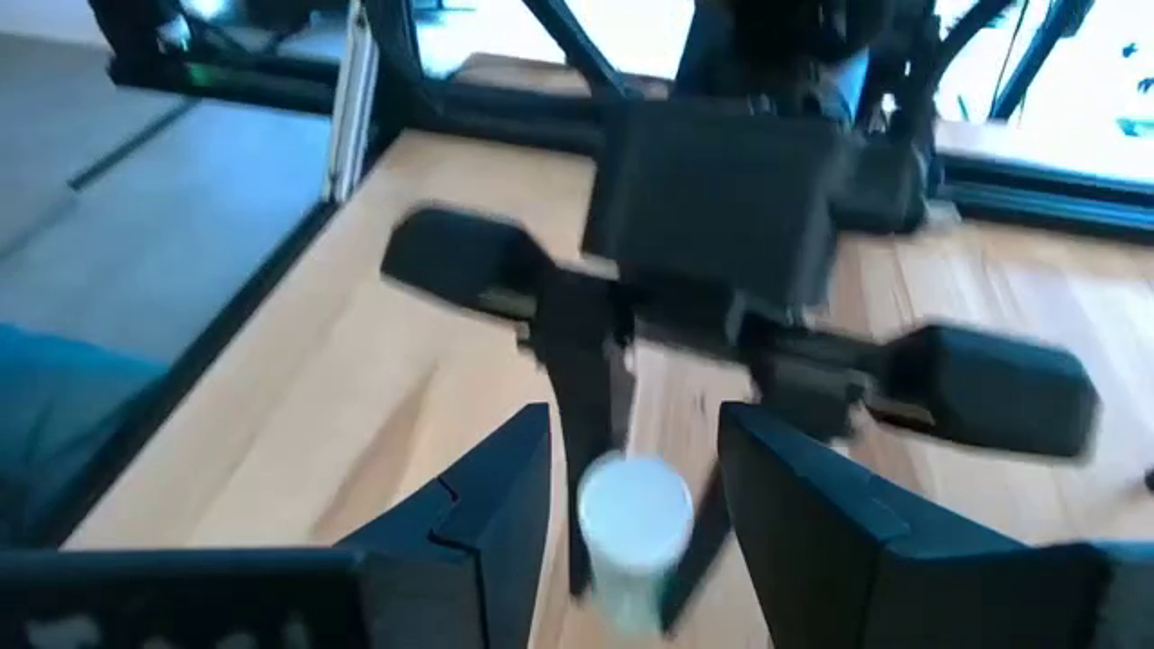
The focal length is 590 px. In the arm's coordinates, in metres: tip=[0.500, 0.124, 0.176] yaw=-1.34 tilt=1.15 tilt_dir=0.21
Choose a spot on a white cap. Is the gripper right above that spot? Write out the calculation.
White cap: at (635, 498)
Going straight down, the gripper lands at: (633, 491)
Error right in the image ≈ 0.001 m
Error up in the image ≈ -0.001 m
Image right, in the arm's axes = (cos(yaw), sin(yaw)) = (cos(-1.34), sin(-1.34)) = (0.229, -0.973)
Image up, in the arm's axes = (-sin(yaw), cos(yaw)) = (0.973, 0.229)
Move = error right × image right + error up × image up = 0.001 × (0.229, -0.973) + (-0.001) × (0.973, 0.229) = (-0.001, -0.001) m
Target = tip + move = (0.500, 0.124) + (-0.001, -0.001) = (0.499, 0.123) m
Distance to move = √((-0.001)² + (-0.001)²) = 0.001 m
Lined up (within 0.02 m)? 0.001 < 0.02, so yes
